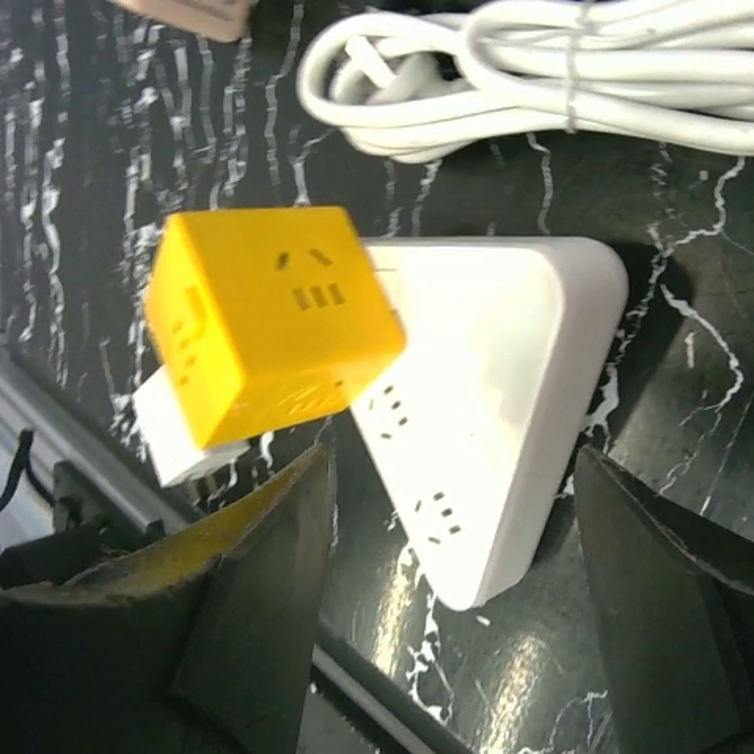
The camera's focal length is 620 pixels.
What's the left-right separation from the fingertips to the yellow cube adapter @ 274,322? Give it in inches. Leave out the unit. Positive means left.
+2.1

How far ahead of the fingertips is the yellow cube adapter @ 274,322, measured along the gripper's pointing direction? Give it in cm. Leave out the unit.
4.9

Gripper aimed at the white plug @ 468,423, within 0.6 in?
no

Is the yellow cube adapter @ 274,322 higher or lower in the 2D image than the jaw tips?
higher

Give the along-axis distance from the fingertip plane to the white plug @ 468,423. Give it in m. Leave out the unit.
0.034

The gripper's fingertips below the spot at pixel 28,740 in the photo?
no

